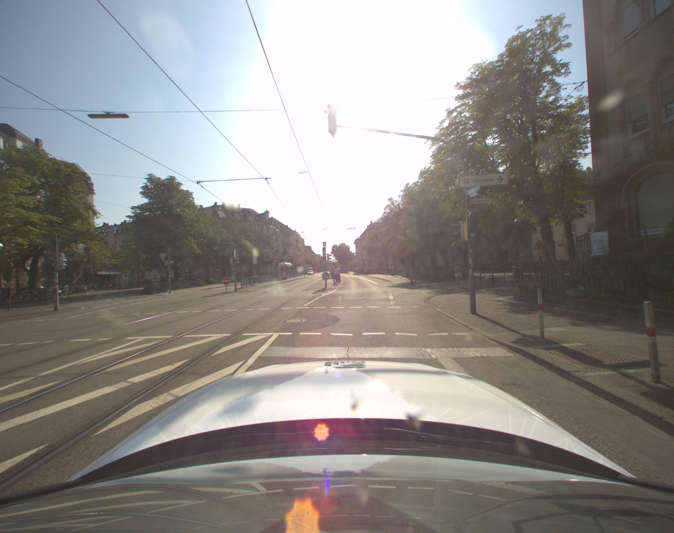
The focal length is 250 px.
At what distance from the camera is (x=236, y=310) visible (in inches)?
399

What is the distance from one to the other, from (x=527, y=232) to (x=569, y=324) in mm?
37856

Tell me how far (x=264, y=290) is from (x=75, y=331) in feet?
43.3

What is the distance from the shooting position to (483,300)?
9.81m

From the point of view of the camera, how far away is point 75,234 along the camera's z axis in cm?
2545

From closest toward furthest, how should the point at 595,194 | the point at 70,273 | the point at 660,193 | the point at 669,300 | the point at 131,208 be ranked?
the point at 669,300, the point at 660,193, the point at 595,194, the point at 131,208, the point at 70,273

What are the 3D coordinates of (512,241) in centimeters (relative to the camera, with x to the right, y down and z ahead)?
(3053, -405, 4498)

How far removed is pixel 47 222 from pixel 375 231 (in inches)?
2372

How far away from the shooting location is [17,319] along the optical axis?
442 inches

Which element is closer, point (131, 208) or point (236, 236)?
point (131, 208)

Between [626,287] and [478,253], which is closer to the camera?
[626,287]

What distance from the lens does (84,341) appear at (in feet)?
20.0

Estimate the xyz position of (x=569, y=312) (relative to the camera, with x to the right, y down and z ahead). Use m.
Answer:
(5.98, 1.22, 6.62)

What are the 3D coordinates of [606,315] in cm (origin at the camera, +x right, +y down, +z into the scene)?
(621, 117, 591)

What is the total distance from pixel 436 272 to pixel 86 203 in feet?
133

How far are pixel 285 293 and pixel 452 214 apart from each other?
470 inches

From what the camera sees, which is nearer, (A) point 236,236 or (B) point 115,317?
(B) point 115,317

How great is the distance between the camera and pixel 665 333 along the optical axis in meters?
4.45

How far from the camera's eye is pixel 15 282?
28.4 meters

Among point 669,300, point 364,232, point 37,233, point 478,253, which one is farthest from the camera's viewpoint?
point 364,232

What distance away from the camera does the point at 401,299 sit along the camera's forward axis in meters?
12.0

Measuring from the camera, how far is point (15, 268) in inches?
1107

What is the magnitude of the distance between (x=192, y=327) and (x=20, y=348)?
3.40m
